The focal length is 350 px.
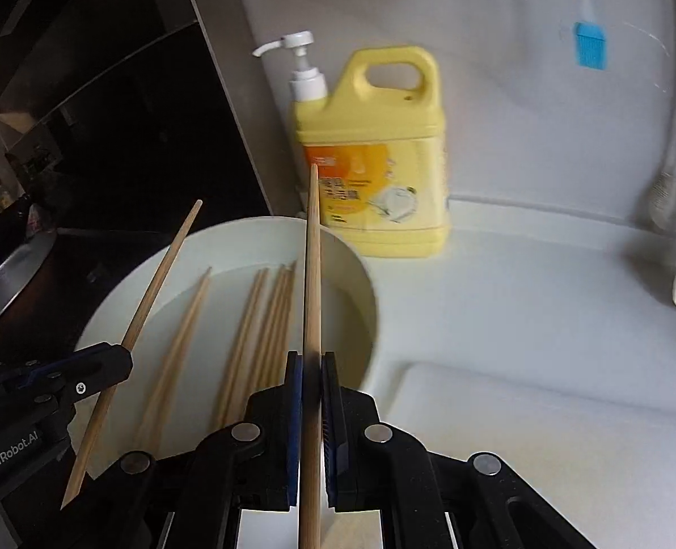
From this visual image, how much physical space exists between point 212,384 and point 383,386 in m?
0.15

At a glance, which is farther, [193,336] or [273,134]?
[273,134]

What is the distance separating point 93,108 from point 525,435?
2.072ft

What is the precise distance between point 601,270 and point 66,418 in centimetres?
45.5

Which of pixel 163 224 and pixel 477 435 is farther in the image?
pixel 163 224

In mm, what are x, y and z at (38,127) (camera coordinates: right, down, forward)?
(-580, -302, 452)

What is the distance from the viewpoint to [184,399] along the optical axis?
27.0 centimetres

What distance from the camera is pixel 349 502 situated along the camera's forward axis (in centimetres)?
6.4

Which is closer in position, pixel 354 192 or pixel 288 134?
pixel 354 192

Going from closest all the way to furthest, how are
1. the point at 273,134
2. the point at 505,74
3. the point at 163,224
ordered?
the point at 505,74 < the point at 273,134 < the point at 163,224

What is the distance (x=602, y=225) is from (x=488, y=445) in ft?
0.93

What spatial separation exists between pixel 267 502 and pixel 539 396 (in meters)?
0.24

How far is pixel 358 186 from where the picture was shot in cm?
32.5

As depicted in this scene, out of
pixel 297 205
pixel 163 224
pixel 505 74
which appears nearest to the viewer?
pixel 505 74

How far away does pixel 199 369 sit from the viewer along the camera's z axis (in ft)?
0.96

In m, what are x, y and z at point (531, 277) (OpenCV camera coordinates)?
(0.203, 0.002, 0.326)

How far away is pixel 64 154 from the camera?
47.9cm

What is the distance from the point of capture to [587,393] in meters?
0.22

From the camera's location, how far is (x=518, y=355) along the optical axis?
0.875ft

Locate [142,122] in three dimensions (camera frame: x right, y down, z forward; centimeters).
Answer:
(-24.6, -19.9, 36.5)

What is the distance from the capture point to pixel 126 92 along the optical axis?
33.7 cm

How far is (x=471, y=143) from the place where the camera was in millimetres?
339

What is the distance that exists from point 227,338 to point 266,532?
0.588ft
